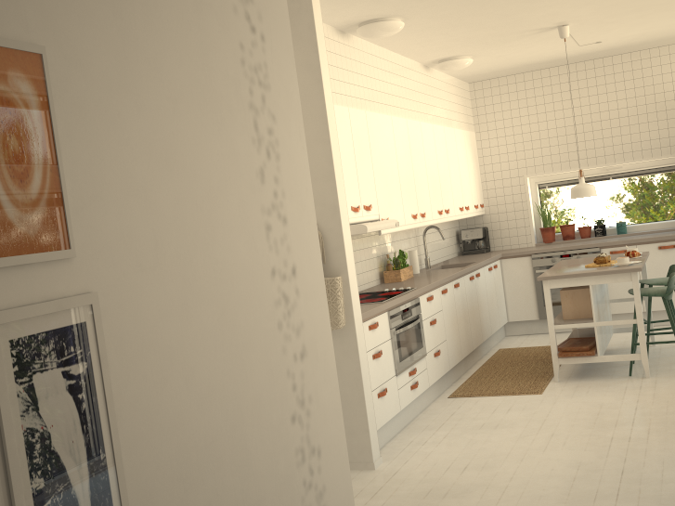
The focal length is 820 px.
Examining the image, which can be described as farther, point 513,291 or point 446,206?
point 513,291

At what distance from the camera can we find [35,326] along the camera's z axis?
105 cm

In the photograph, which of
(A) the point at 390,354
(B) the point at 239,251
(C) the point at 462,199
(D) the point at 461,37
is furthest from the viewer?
(C) the point at 462,199

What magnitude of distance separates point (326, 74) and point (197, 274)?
3712 mm

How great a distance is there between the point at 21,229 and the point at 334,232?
392 cm

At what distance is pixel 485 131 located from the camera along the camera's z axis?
9504 mm

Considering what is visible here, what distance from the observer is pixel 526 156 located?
30.6ft

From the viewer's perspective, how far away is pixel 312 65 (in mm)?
4904

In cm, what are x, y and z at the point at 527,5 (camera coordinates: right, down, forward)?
(139, -181, 599)

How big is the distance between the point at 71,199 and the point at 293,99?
788mm

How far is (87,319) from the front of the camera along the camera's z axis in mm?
1137

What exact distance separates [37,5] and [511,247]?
28.6 ft

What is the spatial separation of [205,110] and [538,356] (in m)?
6.67

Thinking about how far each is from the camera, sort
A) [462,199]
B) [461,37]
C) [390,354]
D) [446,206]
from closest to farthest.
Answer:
[390,354] → [461,37] → [446,206] → [462,199]

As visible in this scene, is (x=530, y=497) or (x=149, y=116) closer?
(x=149, y=116)

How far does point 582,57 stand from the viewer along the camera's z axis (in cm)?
871

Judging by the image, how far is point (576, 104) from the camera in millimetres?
9083

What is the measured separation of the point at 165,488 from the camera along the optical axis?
49.9 inches

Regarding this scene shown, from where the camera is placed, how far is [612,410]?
219 inches

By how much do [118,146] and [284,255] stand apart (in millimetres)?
538

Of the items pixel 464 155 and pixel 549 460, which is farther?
pixel 464 155

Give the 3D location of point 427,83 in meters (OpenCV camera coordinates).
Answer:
(0.87, -1.65, 7.97)

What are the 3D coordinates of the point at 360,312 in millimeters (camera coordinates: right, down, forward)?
(143, 364, 5044)
